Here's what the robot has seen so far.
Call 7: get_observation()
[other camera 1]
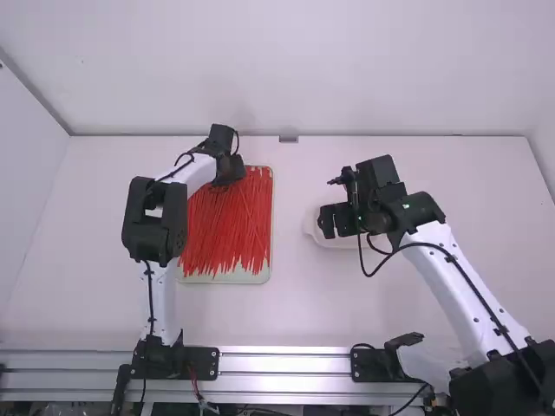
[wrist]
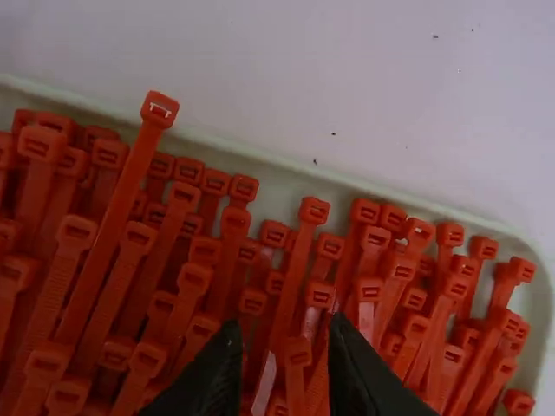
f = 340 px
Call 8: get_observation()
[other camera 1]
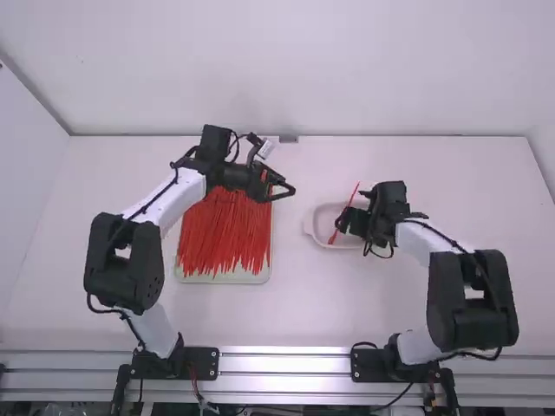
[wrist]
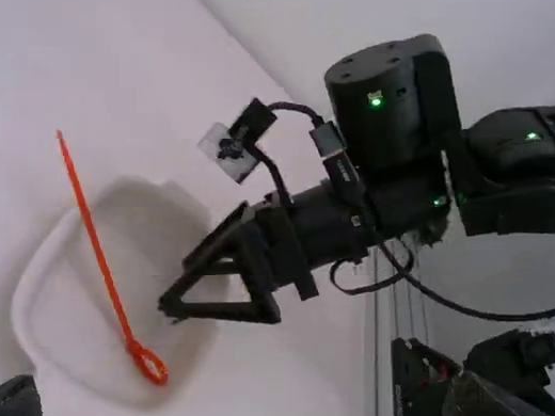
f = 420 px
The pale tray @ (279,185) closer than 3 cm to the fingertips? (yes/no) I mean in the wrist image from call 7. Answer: no
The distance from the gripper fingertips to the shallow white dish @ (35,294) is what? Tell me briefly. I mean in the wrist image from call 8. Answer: The gap is 23.7 cm.
